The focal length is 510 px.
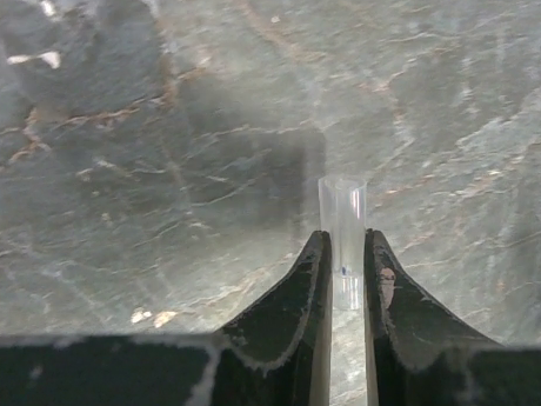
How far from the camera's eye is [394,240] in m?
0.18

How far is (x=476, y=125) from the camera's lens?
0.17 metres

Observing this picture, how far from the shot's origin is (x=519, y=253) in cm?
21.8

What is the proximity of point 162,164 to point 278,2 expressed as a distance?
0.164 feet

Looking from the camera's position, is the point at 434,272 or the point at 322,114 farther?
the point at 434,272

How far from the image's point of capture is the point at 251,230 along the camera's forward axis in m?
0.15

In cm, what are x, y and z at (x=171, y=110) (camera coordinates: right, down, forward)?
(-2.4, -2.3, 12.9)

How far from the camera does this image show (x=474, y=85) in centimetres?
16.3

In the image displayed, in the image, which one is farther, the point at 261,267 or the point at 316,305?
the point at 261,267

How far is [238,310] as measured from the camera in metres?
0.17

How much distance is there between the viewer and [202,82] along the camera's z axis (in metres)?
0.13

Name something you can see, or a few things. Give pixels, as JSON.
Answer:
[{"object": "clear pen cap", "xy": [342, 204]}]

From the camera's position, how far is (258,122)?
5.49 inches

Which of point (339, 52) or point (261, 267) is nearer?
point (339, 52)

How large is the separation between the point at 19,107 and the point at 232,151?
0.05m

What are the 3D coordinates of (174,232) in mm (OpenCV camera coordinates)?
(-25, 8, 146)

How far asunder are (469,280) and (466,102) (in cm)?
8.5

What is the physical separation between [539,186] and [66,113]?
179 millimetres
